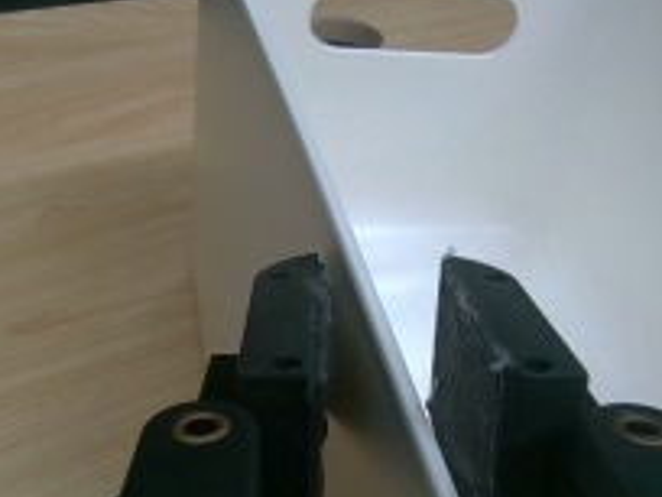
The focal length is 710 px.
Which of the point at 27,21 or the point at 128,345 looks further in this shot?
the point at 27,21

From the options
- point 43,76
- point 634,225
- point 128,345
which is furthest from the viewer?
point 43,76

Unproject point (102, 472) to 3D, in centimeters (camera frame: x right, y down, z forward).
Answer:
(-7.3, 7.1, 21.8)

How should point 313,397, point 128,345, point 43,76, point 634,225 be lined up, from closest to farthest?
point 313,397 → point 128,345 → point 634,225 → point 43,76

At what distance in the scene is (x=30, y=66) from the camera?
1.293ft

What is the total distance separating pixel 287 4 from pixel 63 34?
0.725 ft

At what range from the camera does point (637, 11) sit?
27.6 cm

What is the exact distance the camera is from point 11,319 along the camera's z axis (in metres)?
0.26

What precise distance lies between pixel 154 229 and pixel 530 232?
0.549 ft

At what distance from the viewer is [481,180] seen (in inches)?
12.46

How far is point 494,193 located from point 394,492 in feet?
0.82

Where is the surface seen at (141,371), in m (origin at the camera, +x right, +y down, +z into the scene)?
(-0.069, 0.045, 0.250)

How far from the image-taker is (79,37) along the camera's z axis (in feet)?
1.41

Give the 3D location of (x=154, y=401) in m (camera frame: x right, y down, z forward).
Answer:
(-0.062, 0.053, 0.241)

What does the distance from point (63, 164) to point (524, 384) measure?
0.30m

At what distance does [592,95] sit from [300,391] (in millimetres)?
256

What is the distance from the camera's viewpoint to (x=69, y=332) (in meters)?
0.26

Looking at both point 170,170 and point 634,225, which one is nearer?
point 634,225

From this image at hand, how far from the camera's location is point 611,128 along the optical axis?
0.948ft

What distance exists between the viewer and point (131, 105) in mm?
382

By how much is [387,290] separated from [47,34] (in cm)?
27.5

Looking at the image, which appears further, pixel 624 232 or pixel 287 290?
pixel 624 232

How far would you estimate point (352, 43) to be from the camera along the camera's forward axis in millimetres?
486
